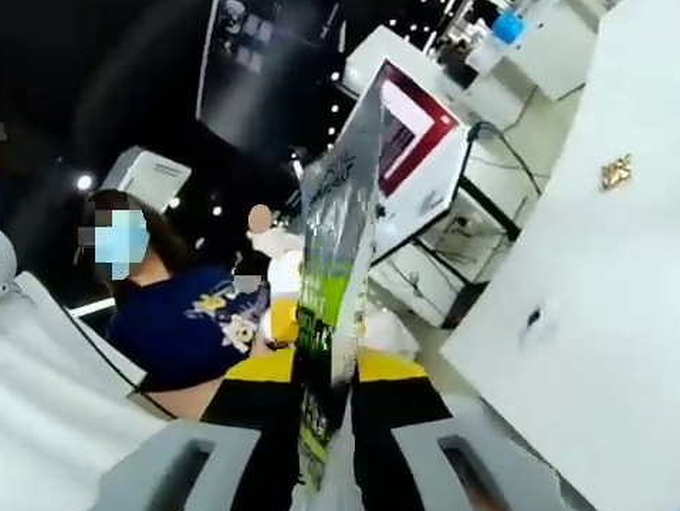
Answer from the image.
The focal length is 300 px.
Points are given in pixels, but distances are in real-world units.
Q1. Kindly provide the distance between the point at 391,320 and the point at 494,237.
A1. Somewhere around 1.02 m.

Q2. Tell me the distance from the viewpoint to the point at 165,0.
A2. Estimated at 1.24 m.

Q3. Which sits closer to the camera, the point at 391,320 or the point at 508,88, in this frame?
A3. It's the point at 391,320.

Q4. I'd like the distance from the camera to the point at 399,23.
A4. It's roughly 3.96 m from the lens.

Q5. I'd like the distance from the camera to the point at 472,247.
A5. The camera is 2.12 m from the point at 472,247.

